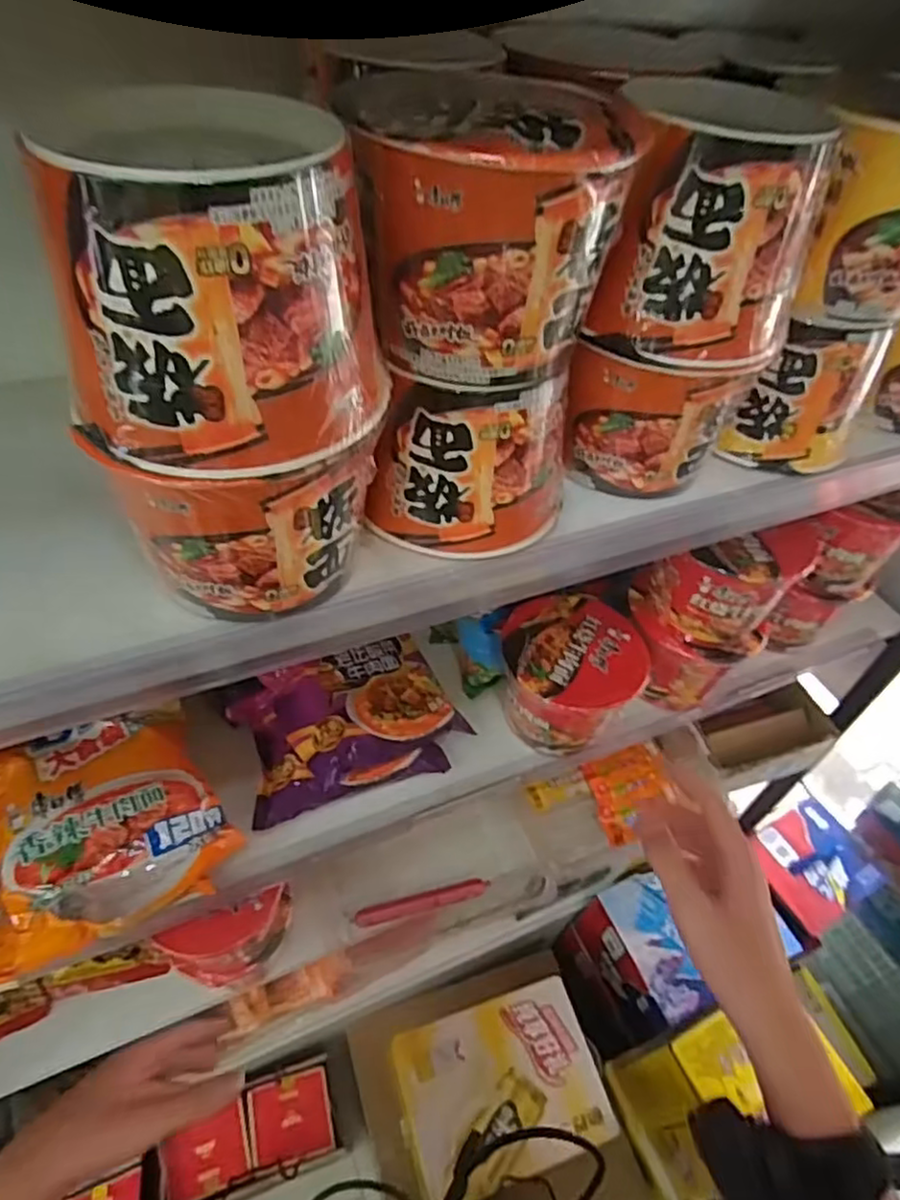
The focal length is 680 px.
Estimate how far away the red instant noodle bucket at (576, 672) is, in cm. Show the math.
Endpoints: (575, 591), (575, 750)
Actual size ≈ 15.7 cm
Apparent size = 750 - 591 = 159 px
Depth = focal length * actual size / apparent size = 680 * 15.7 / 159 = 67.1 cm
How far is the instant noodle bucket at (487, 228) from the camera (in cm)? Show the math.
Endpoints: (487, 72), (487, 387)
Actual size ≈ 15.6 cm
Apparent size = 387 - 72 = 315 px
Depth = focal length * actual size / apparent size = 680 * 15.6 / 315 = 33.7 cm
